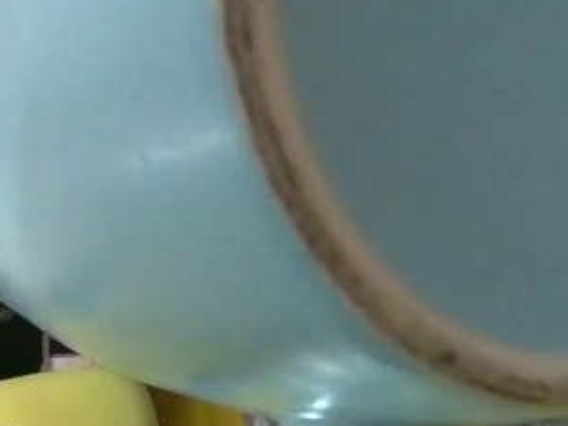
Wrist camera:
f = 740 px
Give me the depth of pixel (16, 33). Estimated at 0.063 meters.
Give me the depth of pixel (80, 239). Estimated at 0.063 meters.
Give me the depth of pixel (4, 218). Estimated at 0.070 meters.
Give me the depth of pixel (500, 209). Estimated at 0.053 meters.
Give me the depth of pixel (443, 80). Estimated at 0.051 meters.
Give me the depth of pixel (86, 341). Estimated at 0.074 meters.
